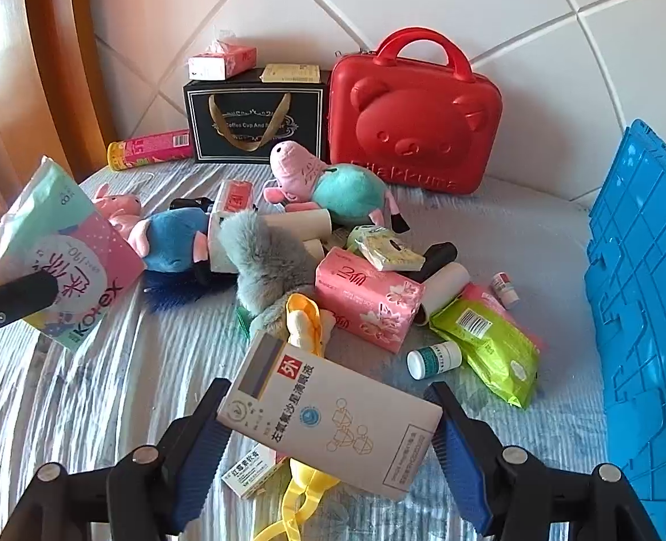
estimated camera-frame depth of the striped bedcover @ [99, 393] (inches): 13.9
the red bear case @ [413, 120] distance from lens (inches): 21.0
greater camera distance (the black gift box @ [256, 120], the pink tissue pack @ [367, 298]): black gift box
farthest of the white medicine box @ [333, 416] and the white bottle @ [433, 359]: white bottle
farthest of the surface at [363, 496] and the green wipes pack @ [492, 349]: green wipes pack @ [492, 349]
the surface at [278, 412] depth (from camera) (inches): 3.6
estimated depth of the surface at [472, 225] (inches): 23.9
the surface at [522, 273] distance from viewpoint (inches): 21.1
